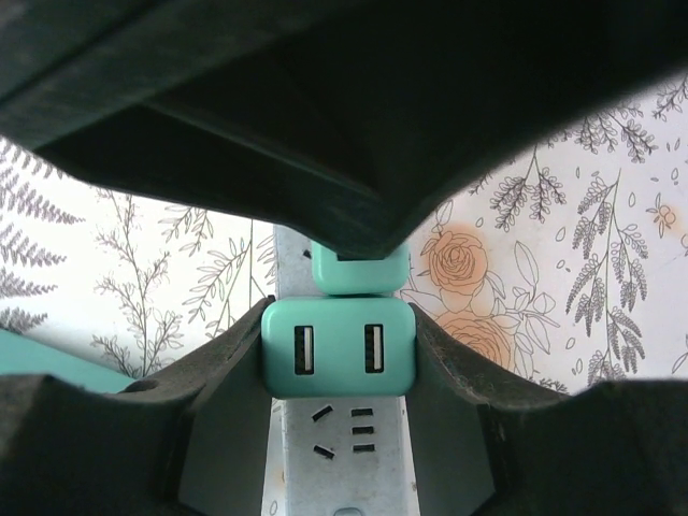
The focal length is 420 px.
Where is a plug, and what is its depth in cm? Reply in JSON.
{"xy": [328, 346], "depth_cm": 10.8}
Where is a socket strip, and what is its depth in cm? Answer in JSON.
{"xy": [345, 461], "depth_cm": 15.0}
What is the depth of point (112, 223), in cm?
18.2
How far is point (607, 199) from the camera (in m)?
0.190
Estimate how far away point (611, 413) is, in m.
0.037
